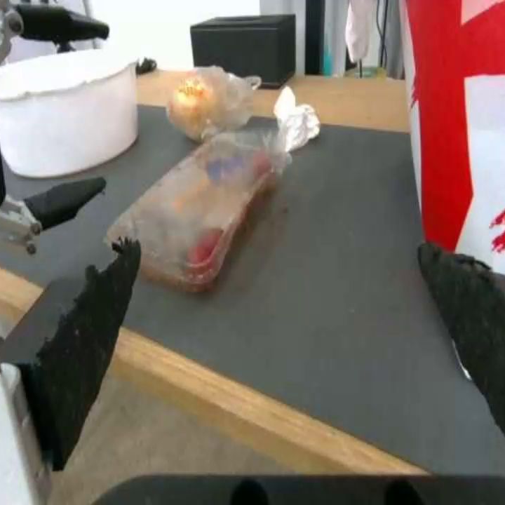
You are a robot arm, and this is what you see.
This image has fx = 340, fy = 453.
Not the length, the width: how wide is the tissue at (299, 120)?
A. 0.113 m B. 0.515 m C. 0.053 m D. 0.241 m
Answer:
C
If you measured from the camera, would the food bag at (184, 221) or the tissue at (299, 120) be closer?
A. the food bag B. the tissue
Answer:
A
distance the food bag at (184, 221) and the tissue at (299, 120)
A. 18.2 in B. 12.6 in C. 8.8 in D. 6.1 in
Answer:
C
